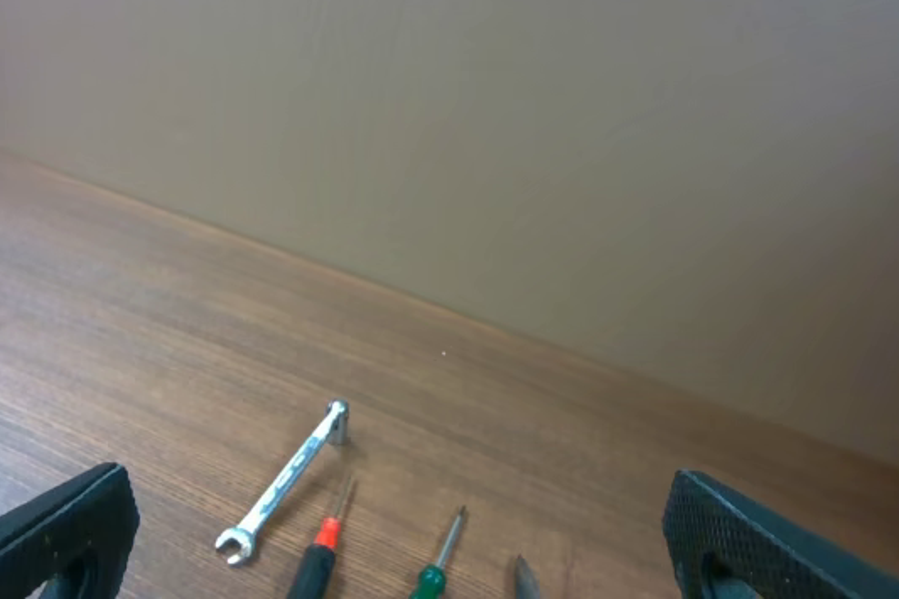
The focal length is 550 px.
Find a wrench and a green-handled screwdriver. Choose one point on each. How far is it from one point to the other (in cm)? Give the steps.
Wrench: at (238, 537), depth ≈ 29.3 cm
Green-handled screwdriver: at (432, 574), depth ≈ 29.6 cm
Difference across the image ≈ 10.7 cm
Depth difference = 29.6 - 29.3 = 0.3 cm
Straight-line distance = √(difference across the image² + depth difference²) = √(10.7² + 0.3²) = 10.7 cm
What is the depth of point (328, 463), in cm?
37.2
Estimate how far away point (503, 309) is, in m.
0.64
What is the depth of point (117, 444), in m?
0.34
